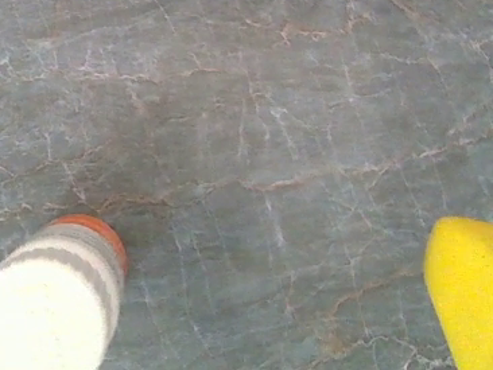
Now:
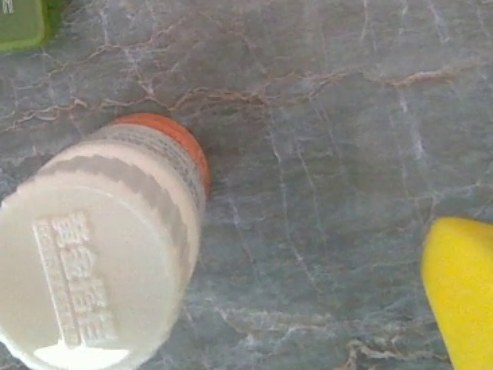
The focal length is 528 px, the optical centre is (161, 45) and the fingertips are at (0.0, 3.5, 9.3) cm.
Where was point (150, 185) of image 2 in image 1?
[87, 267]
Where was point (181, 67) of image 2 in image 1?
[106, 178]
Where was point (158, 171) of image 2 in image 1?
[91, 258]
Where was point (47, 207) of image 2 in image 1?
[20, 284]
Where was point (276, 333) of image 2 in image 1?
out of view
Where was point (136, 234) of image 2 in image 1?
[79, 300]
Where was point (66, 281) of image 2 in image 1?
[31, 335]
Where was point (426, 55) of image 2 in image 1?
[283, 168]
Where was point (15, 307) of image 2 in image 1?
out of view
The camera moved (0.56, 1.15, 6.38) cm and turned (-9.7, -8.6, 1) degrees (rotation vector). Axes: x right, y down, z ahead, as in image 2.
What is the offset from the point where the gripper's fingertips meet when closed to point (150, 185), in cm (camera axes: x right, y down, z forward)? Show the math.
Same point in image 1: (87, 267)
Lens distortion: small
Corrected for the turn = (87, 267) rotated by (9.7, 8.6, -1) degrees = (172, 167)
Disparity in x = 172 − 150 = 22 px
Pixels from centre = 172 − 161 = 11 px
Depth = (focal length × move right − pixels from centre × move ahead) / disparity = (528 × 0.56 − 11 × 6.38) / 22 = (295.68 − 70.18) / 22 = 225.5 / 22 = 10.2 cm
Right of the camera = (x − centre x) × depth / focal length = (150 − 161) × 10.2 / 528 = -0.2 cm
Down from the camera = (y − centre y) × depth / focal length = (185 − 45) × 10.2 / 528 = 2.7 cm
From the fingertips = (right, down, depth) − fingertips = (-0.2, 2.7, 10.2) − (0.0, 3.5, 9.3) = (-0.2, -0.8, 0.9) cm
Between the fingers? maybe
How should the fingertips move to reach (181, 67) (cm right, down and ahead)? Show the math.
Same point in image 1: (106, 178)
Lens distortion: small
Corrected for the turn = (106, 178) rotated by (9.7, 8.6, -1) degrees = (188, 86)
Disparity in y = 86 − 67 = 19 px
Pixels from centre = 86 − 45 = 41 px
Depth = (focal length × move down − pixels from centre × move ahead) / disparity = (528 × 1.15 − 41 × 6.38) / 19 = (607.2 − 261.58) / 19 = 345.62 / 19 = 18.2 cm
Right of the camera = (x − centre x) × depth / focal length = (181 − 161) × 18.2 / 528 = 0.7 cm
Down from the camera = (y − centre y) × depth / focal length = (67 − 45) × 18.2 / 528 = 0.8 cm
From the fingertips = (right, down, depth) − fingertips = (0.7, 0.8, 18.2) − (0.0, 3.5, 9.3) = (0.7, -2.7, 8.9) cm
Between the fingers? no
